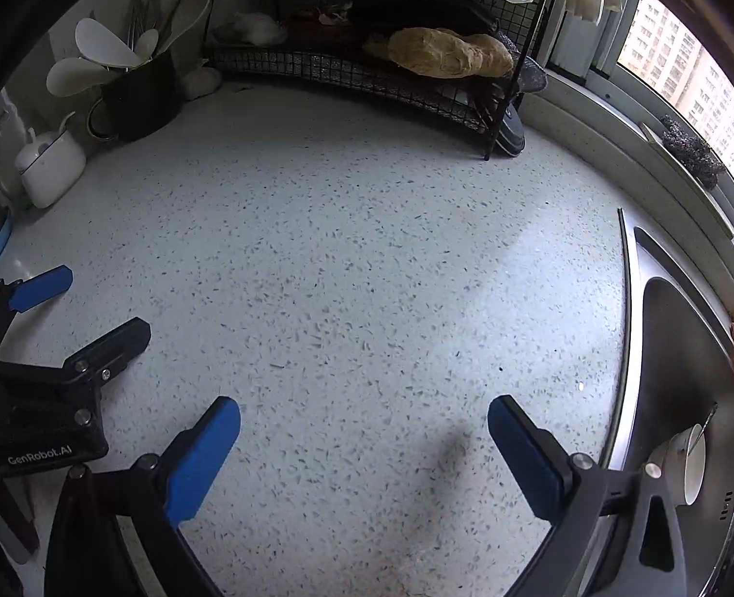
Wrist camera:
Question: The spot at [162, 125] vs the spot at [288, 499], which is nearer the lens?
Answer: The spot at [288, 499]

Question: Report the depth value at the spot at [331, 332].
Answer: Approx. 13 centimeters

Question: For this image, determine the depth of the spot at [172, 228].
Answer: Approx. 16 centimeters

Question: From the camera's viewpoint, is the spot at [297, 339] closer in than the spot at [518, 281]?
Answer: Yes

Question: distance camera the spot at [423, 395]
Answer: Approx. 12 centimeters

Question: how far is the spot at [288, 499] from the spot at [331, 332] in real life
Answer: Approx. 7 centimeters

